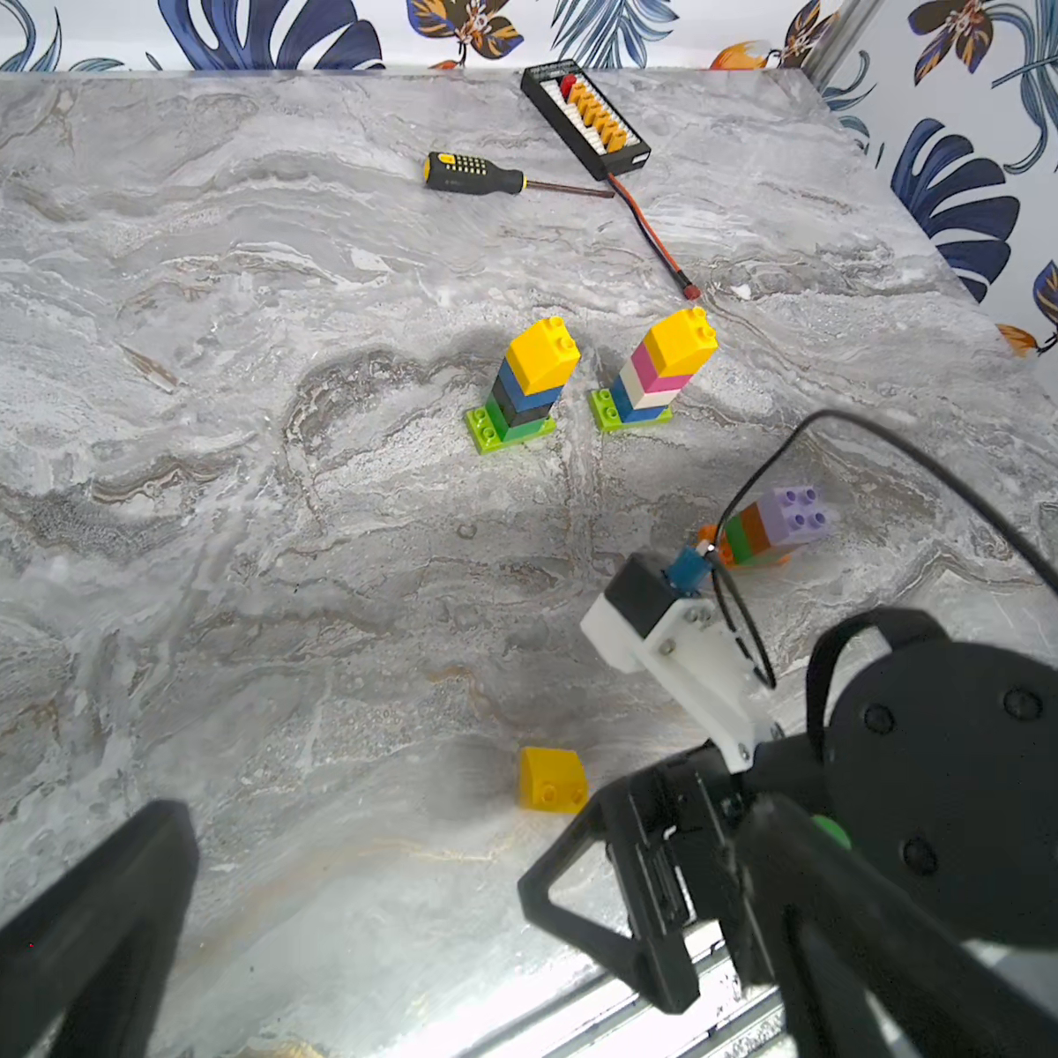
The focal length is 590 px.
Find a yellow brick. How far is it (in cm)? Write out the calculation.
Position in the image: (547, 350)
Endpoints: (514, 373), (573, 340)
Apparent span = √((573 - 514)² + (373 - 340)²) = 68 px
Physical span ≈ 4.2 cm
Distance = focal length × physical span / apparent span = 590 × 4.2 / 68 = 36.4 cm
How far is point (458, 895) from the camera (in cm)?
32.3
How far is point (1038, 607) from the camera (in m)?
0.483
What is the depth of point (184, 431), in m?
0.397
